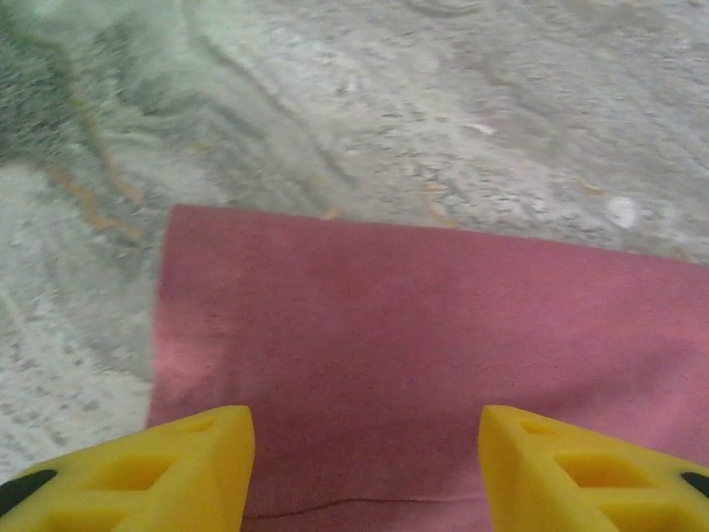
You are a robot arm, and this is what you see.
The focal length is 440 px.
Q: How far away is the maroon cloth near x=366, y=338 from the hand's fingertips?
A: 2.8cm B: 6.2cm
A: A
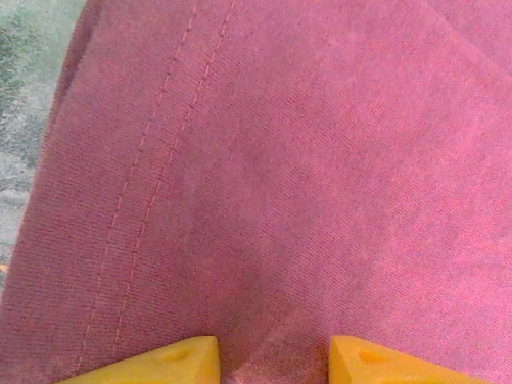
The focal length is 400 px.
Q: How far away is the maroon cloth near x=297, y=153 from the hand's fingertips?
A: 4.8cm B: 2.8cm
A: A
